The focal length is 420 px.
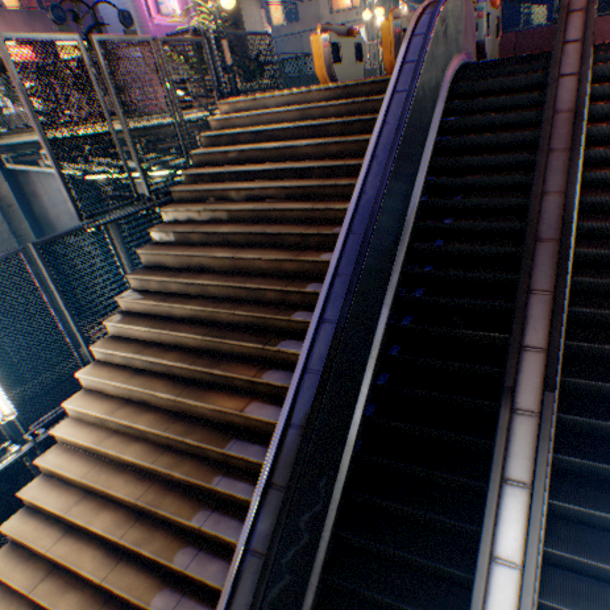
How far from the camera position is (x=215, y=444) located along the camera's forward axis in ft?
16.5

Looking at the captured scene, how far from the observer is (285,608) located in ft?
11.9

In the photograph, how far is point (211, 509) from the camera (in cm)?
480

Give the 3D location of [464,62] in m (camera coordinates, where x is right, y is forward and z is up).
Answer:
(2.81, 7.36, 4.20)

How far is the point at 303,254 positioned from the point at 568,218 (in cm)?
323

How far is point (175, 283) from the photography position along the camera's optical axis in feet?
22.2

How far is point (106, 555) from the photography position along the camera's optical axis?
5.12 meters

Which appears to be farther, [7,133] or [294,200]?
[7,133]

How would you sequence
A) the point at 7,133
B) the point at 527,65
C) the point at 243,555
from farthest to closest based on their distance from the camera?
1. the point at 7,133
2. the point at 527,65
3. the point at 243,555

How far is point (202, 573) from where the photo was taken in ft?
14.3

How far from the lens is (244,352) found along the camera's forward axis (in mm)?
5655

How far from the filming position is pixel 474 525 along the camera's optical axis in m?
3.79

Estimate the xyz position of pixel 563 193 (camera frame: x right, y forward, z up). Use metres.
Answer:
(2.54, 3.95, 1.09)

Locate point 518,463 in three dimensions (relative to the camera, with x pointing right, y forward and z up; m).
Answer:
(1.66, 3.04, -1.23)

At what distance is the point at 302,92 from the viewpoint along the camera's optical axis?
7.69 metres

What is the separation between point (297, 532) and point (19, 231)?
12716 millimetres

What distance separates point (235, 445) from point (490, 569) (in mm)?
3038

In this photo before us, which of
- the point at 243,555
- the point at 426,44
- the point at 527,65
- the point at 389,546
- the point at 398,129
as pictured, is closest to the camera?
the point at 243,555

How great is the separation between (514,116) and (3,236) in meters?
12.6

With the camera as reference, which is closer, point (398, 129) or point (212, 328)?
point (398, 129)

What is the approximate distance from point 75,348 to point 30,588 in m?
3.16

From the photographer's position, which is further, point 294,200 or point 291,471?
point 294,200

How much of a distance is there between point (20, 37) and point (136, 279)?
131 inches
